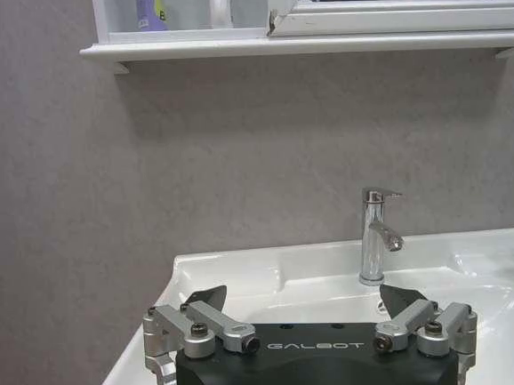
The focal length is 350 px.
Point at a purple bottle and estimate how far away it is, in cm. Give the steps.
Position in the image: (151, 10)
Opposite edges: (138, 13), (164, 11)
Size in pixels = √((164 - 138)² + (13 - 11)²) = 26 px
True size ≈ 4.2 cm
Distance = focal length · true size / size in pixels = 350 · 4.2 / 26 = 56.5 cm
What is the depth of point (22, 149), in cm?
66.7
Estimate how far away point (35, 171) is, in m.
0.675
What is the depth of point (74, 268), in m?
0.717
